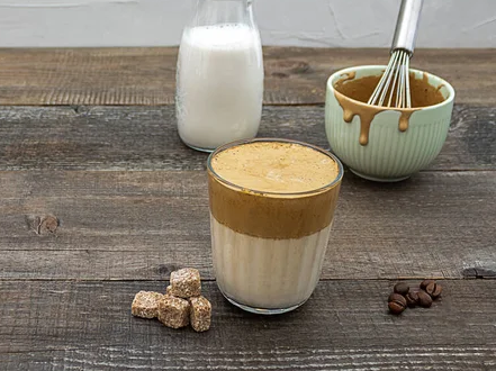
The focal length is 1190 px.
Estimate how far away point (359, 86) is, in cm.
94.9
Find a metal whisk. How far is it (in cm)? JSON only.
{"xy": [403, 42], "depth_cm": 90.5}
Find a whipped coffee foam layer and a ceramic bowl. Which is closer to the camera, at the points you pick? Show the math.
Whipped coffee foam layer: pixel (273, 189), depth ≈ 72.5 cm
Ceramic bowl: pixel (386, 130), depth ≈ 87.0 cm
Comparison: 72.5 < 87.0
Closer to the camera: whipped coffee foam layer
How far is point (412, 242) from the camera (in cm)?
81.5
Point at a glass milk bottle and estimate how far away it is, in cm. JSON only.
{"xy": [221, 59], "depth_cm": 92.6}
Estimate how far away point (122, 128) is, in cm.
99.5
